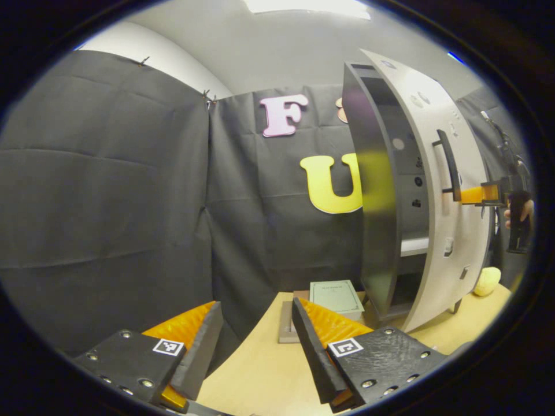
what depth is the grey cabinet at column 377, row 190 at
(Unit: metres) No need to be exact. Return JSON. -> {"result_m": 0.52}
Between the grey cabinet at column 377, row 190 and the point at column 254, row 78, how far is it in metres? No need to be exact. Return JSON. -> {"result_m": 2.55}
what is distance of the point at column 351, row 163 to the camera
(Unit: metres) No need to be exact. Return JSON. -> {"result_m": 0.89}
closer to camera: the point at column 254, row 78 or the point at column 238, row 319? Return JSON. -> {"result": "point at column 238, row 319"}
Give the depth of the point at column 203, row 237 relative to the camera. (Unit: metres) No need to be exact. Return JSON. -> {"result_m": 0.94}
